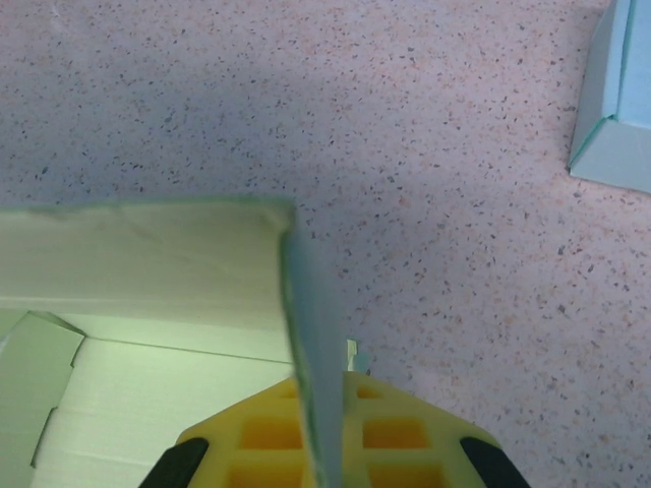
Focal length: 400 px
How far is the spot at x=605, y=35 from me, looking through this camera (centimetres)?
22.2cm

What's the as-the-crow-flies distance from the spot at x=99, y=141 to the spot at x=440, y=437 (centimetres)?
28.1cm

Next, the distance between the spot at x=8, y=173 and the spot at x=445, y=51. Answer in centimetres.
30.2cm

Order the spot at x=445, y=51 and the spot at x=440, y=437 by distance to the camera: which is closest?
the spot at x=440, y=437

Seen from the camera, which is farther off, the spot at x=99, y=141 or the spot at x=179, y=337?
the spot at x=99, y=141

